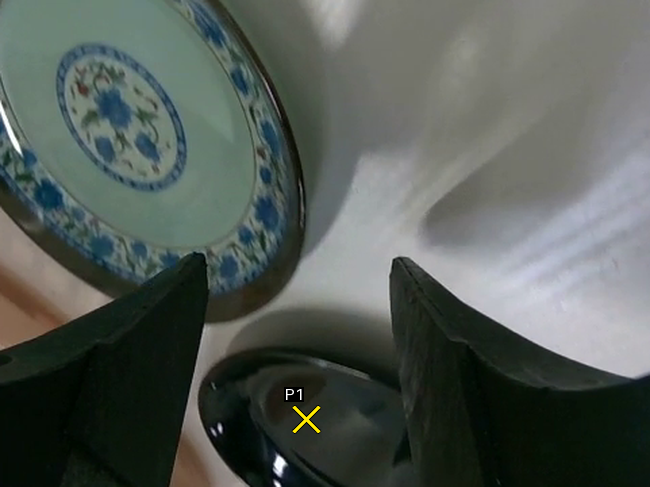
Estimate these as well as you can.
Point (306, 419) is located 12 centimetres from the end effector's fingertips.
